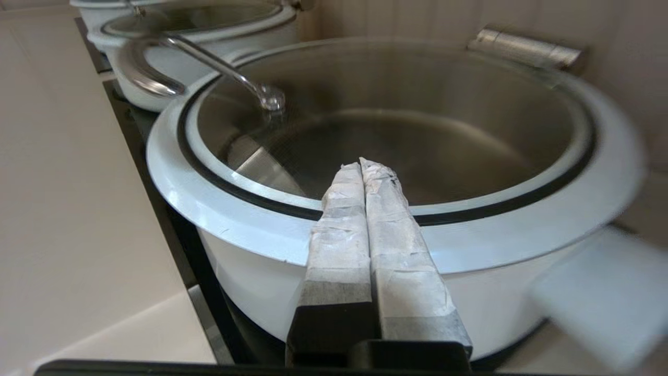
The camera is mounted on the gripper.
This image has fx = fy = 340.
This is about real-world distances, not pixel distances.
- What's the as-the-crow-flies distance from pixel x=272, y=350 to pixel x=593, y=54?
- 0.397 metres
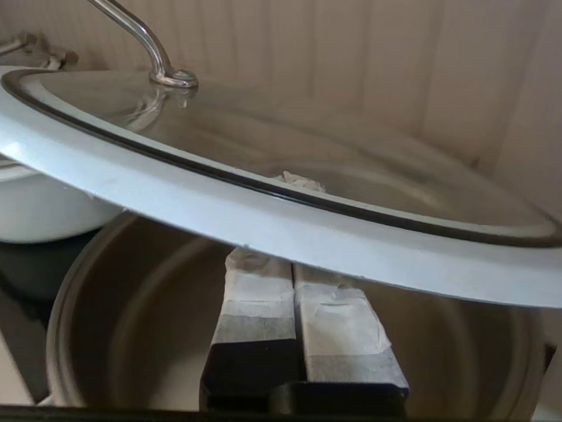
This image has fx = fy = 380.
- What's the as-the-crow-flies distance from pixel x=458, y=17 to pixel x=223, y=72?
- 0.329 metres
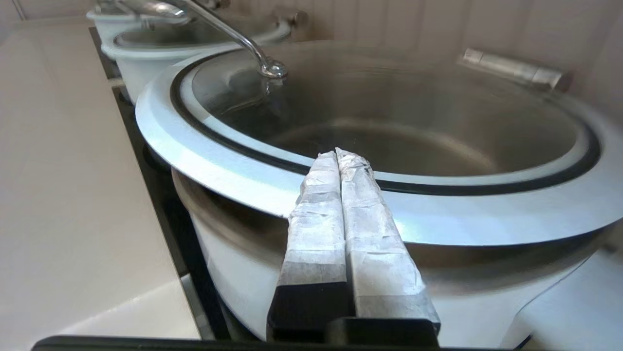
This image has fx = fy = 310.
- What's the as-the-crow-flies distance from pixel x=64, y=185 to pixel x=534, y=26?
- 0.561 metres
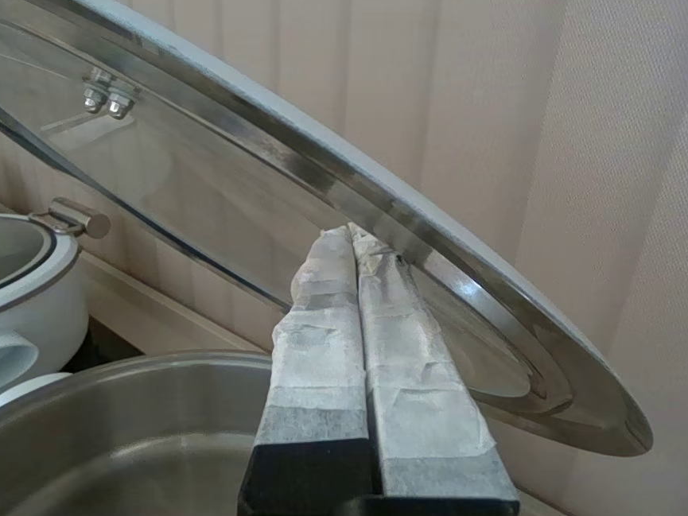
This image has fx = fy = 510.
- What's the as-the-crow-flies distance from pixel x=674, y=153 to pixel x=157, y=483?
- 0.380 metres
